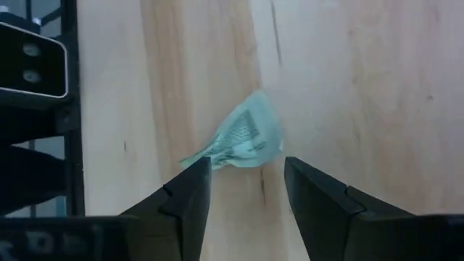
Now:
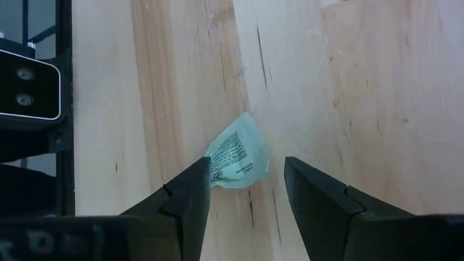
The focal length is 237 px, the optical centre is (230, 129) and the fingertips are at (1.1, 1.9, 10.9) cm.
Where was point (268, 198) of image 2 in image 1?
[281, 176]
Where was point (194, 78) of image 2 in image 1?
[205, 55]
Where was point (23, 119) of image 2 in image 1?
[29, 96]
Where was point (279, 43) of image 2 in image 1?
[295, 17]
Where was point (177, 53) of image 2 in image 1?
[186, 29]
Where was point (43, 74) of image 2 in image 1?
[48, 51]
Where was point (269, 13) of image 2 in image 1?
out of view
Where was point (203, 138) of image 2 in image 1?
[214, 115]
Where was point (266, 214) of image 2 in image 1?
[278, 193]
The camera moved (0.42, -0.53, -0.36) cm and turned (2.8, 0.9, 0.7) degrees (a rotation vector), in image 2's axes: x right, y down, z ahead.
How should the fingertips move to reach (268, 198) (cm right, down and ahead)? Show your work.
Match in image 1: (281, 176)
Lens distortion: small, but the parallax is too slight for a reliable depth
Depth by eye ~ 11.6 cm
Right of the camera = (x - centre x) * depth / focal length = (268 - 230) * 11.6 / 237 = 1.9 cm
Down from the camera = (y - centre y) * depth / focal length = (198 - 129) * 11.6 / 237 = 3.4 cm
From the fingertips = (right, down, depth) - fingertips = (1.9, 3.4, 11.6) - (1.1, 1.9, 10.9) = (0.8, 1.5, 0.7) cm
Between the fingers? maybe
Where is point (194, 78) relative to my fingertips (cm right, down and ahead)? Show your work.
Match in image 1: (205, 55)
Lens distortion: small
With the camera's turn undone = (205, 55) rotated by (-2.8, -0.9, -0.7) degrees = (201, 68)
Disparity in y = 68 - 78 = -10 px
Pixels from centre = 68 - 129 = -61 px
Depth = (focal length * move down - pixels from centre * move ahead) / disparity = (237 * (-0.53) - (-61) * (-0.36)) / (-10) = (-125.61 - 21.96) / (-10) = -147.57 / (-10) = 14.8 cm
Right of the camera = (x - centre x) * depth / focal length = (194 - 230) * 14.8 / 237 = -2.2 cm
Down from the camera = (y - centre y) * depth / focal length = (78 - 129) * 14.8 / 237 = -3.2 cm
From the fingertips = (right, down, depth) - fingertips = (-2.2, -3.2, 14.8) - (1.1, 1.9, 10.9) = (-3.3, -5.1, 3.9) cm
Between the fingers? no
